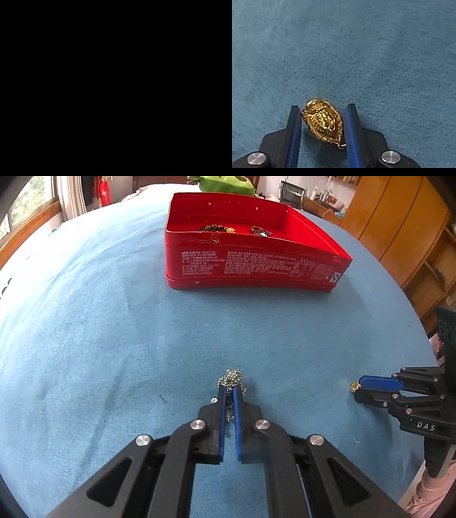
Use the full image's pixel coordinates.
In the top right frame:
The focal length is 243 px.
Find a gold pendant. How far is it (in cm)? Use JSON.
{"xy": [322, 124], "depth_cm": 12.0}
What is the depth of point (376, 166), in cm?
7.6
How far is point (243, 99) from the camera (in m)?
0.15
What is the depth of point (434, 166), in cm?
10.2
